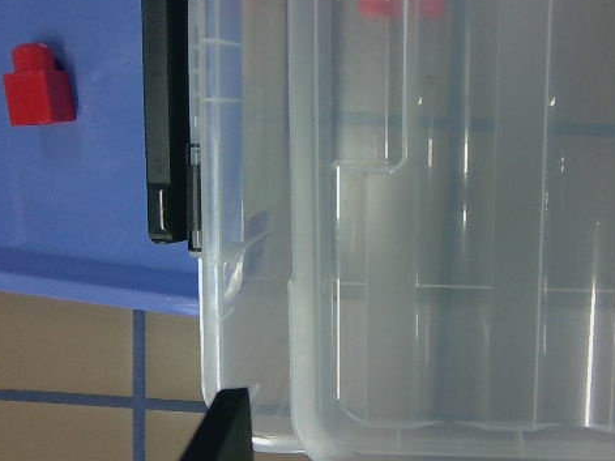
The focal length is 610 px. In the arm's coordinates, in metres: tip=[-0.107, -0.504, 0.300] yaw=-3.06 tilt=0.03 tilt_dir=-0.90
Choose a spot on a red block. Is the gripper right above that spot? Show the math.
Red block: at (37, 88)
Spot straight below the gripper: (410, 221)
Offset right in the picture ≈ -0.259 m
Offset up in the picture ≈ 0.104 m
Picture right, in the arm's axes = (cos(yaw), sin(yaw)) = (cos(-3.06), sin(-3.06)) = (-0.997, -0.082)
Picture up, in the arm's axes = (-sin(yaw), cos(yaw)) = (0.082, -0.997)
Move = offset right × picture right + offset up × picture up = -0.259 × (-0.997, -0.082) + 0.104 × (0.082, -0.997) = (0.267, -0.082) m
Goal = tip + move = (-0.107, -0.504) + (0.267, -0.082) = (0.160, -0.586) m
Length of the move = √(0.267² + (-0.082)²) = 0.279 m
Lined up (within 0.02 m)? 0.279 ≥ 0.02, so no
